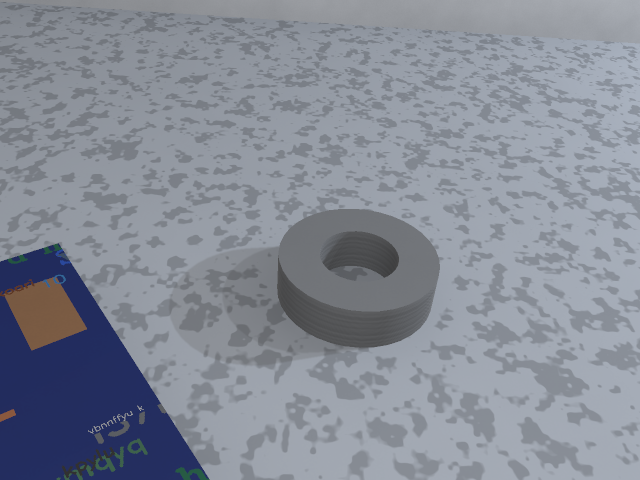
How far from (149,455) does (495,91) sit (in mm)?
345

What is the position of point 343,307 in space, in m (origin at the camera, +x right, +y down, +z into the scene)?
(0.009, 0.025, 0.241)

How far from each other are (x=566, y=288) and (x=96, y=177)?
0.752ft

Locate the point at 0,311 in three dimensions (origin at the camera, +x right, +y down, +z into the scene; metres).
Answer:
(-0.112, 0.025, 0.231)

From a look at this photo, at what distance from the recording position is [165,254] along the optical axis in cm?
28.8

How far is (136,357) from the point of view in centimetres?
24.1

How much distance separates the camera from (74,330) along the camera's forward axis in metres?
0.227

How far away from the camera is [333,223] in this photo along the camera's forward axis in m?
0.282

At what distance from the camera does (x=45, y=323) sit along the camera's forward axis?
0.228 meters

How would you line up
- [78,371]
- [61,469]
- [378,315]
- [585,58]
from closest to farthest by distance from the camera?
1. [61,469]
2. [78,371]
3. [378,315]
4. [585,58]

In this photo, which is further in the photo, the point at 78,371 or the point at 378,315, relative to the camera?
the point at 378,315

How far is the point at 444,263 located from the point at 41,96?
262mm

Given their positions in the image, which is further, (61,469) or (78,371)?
(78,371)

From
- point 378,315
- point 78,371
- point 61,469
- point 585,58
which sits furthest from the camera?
point 585,58

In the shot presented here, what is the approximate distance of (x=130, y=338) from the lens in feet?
0.812

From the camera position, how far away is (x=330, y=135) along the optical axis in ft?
1.252

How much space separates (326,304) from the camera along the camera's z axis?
0.794 ft

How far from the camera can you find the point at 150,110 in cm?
39.1

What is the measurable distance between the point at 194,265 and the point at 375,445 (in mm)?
112

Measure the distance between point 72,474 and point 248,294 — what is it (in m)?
0.105

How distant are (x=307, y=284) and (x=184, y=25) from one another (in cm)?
32.5

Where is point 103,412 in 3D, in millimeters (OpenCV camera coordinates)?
(-66, 52, 201)
